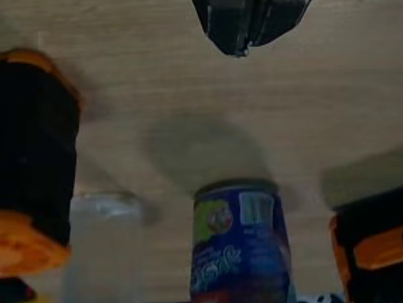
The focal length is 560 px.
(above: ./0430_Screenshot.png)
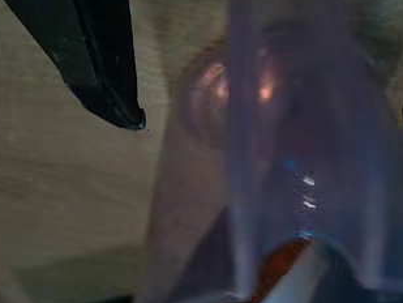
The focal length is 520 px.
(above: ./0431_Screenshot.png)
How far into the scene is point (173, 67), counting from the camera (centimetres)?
18.2
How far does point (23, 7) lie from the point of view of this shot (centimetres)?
7.7
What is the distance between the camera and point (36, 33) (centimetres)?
8.2
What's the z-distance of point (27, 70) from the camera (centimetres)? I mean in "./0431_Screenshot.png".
18.4
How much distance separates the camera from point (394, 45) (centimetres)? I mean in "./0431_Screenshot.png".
17.3
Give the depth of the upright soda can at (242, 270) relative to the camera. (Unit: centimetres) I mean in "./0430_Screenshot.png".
34.3
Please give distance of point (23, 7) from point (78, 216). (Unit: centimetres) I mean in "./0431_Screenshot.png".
19.1
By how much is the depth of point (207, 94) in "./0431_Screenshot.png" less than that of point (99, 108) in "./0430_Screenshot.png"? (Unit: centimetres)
11.1
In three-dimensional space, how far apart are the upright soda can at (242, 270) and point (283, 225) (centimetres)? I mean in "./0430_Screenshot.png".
4.7
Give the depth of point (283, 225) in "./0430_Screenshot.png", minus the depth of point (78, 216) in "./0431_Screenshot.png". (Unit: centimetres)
11.5
